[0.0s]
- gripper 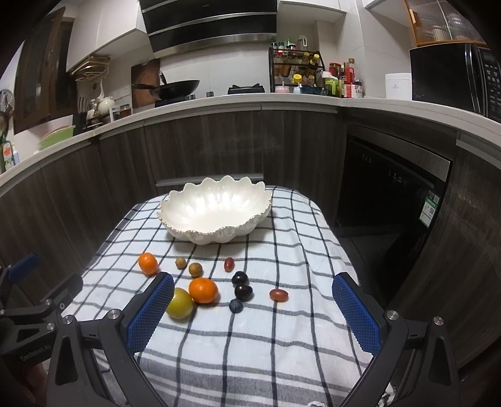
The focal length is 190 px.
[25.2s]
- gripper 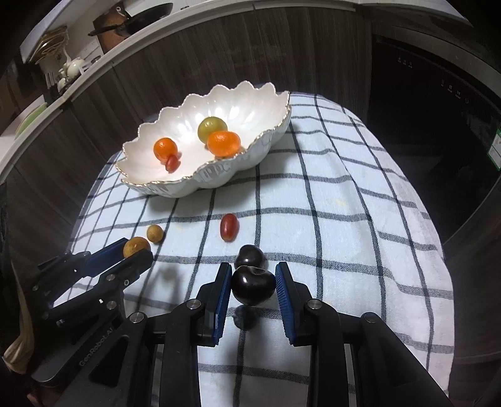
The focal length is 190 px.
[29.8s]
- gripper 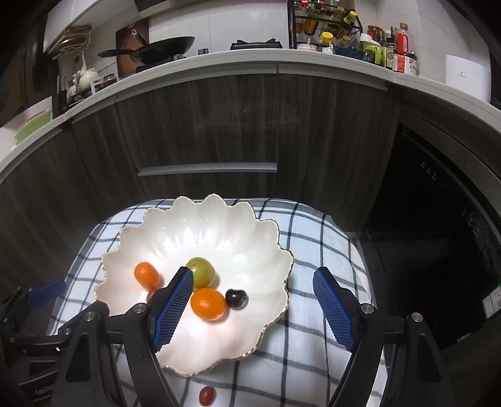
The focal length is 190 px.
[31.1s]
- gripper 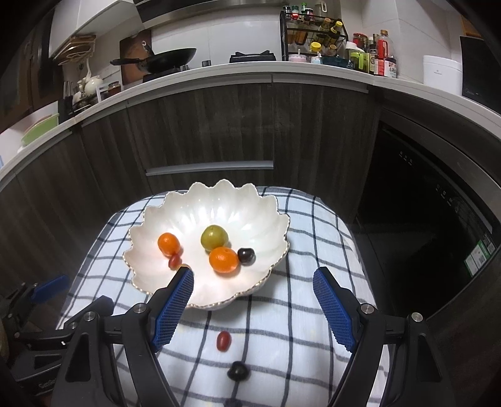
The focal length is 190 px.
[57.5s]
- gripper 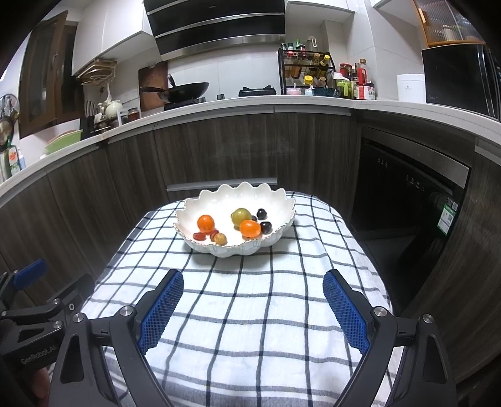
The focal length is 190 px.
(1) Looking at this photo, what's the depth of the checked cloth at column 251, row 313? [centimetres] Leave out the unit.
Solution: 27.2
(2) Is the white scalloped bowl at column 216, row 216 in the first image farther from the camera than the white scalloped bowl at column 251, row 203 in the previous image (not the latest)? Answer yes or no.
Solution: Yes.
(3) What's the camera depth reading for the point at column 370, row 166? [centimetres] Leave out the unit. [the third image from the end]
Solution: 59.4
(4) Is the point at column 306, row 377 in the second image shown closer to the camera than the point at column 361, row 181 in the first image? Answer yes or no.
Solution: Yes.
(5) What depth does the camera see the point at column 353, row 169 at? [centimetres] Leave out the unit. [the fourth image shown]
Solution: 70.9
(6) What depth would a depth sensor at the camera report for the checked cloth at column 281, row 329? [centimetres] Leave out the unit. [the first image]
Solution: 23.3
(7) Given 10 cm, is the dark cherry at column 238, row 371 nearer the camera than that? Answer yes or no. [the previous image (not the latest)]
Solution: No.
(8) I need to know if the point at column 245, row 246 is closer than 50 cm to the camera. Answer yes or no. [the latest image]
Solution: Yes.
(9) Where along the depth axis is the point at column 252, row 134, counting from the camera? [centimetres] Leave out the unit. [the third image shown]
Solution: 57.7
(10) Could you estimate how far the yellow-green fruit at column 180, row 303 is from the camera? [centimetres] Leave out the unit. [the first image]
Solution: 23.7
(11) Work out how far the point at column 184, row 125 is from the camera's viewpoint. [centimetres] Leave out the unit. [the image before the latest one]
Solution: 63.8
